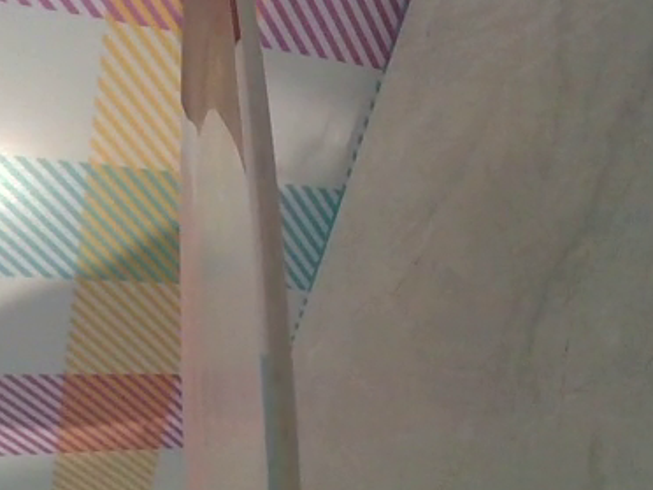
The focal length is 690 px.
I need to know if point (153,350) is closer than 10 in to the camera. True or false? False
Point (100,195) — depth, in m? Approx. 0.433 m
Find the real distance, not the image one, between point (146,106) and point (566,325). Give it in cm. Approx. 26.9 cm
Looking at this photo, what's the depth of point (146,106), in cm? Approx. 41.4 cm
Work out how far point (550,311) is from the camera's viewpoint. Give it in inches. Approx. 11.6 in
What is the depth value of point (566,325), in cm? Approx. 28.7 cm
